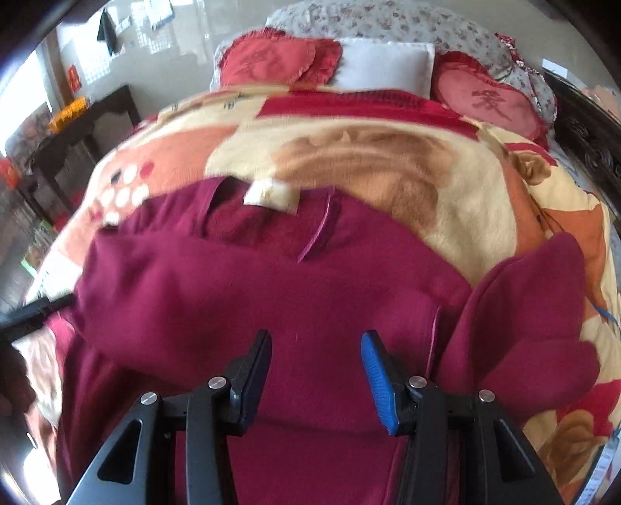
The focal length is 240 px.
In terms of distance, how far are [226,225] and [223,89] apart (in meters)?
0.405

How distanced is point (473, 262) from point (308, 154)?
162 millimetres

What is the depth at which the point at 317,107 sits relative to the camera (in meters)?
0.259

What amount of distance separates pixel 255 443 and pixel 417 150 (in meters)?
0.261

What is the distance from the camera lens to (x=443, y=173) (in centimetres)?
17.7

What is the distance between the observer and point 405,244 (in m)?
0.145

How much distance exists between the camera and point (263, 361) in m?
0.095

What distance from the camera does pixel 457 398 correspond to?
0.221 feet

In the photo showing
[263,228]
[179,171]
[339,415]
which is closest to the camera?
[339,415]

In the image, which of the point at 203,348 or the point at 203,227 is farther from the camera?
the point at 203,227

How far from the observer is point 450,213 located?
6.21 inches

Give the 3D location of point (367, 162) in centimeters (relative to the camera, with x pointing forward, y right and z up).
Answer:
(17.3, 4.4, 9.0)

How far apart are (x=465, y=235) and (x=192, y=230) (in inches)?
8.85

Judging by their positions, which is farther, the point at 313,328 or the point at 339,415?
the point at 313,328

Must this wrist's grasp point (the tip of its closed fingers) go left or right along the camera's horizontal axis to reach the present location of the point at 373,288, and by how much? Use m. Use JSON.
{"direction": "right", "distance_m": 0.035}

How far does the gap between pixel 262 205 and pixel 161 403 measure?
153mm

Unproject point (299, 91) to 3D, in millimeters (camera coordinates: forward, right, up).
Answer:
(308, -22, 302)

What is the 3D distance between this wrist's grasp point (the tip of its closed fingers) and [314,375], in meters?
0.019

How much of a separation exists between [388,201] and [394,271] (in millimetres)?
53

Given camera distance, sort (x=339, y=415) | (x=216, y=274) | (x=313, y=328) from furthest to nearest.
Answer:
(x=216, y=274) > (x=313, y=328) > (x=339, y=415)

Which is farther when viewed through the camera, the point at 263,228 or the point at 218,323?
the point at 263,228

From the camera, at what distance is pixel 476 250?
0.154 meters

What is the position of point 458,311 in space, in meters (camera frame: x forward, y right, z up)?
(0.119, 0.085, -0.021)

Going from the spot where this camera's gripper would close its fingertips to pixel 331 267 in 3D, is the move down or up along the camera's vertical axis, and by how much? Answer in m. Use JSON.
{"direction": "up", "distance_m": 0.042}

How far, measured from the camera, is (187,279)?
156 millimetres

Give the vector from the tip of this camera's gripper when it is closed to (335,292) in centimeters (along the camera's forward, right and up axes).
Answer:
(1.1, 1.2, 2.7)

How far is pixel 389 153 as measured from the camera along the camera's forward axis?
0.594ft
